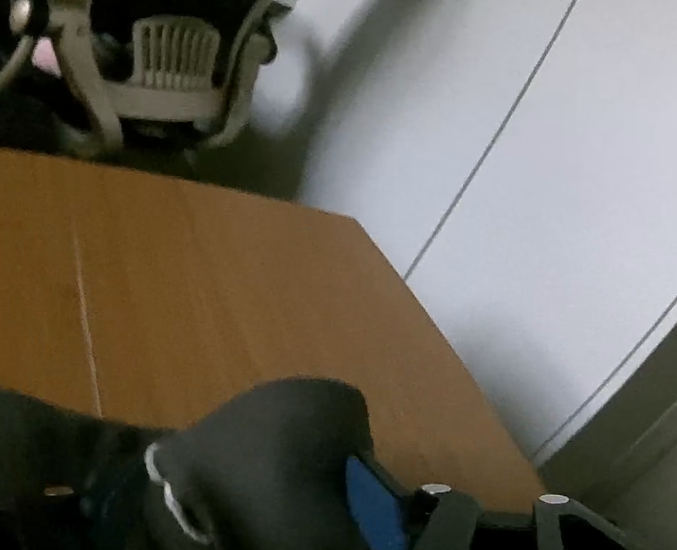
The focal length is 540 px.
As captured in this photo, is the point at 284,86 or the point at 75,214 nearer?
the point at 75,214

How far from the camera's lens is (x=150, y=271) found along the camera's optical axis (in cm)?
29.8

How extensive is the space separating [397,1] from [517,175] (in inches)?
18.94

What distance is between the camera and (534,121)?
30.09 inches

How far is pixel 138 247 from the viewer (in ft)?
1.018

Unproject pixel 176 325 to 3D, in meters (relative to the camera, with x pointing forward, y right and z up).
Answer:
(0.273, -0.084, -0.026)

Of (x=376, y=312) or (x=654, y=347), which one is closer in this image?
(x=376, y=312)

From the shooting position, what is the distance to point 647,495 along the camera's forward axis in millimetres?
1043

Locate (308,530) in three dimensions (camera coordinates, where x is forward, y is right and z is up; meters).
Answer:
(0.139, -0.007, -0.070)

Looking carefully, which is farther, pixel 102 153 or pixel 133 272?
pixel 102 153

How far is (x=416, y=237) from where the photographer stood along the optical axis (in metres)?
0.938

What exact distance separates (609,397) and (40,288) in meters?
0.658

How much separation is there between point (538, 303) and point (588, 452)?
0.847 feet

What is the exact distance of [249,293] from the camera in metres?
0.329

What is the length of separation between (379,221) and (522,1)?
1.587 feet

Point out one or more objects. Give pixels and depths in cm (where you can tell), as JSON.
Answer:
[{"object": "white wall", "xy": [569, 74], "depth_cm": 71.4}, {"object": "dark grey garment", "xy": [265, 437]}, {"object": "office chair", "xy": [170, 16], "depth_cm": 77.4}, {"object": "wooden table", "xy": [25, 277], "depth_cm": 24.3}, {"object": "white drawstring", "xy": [169, 495]}]

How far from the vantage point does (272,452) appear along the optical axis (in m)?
0.150

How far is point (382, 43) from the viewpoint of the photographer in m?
1.041
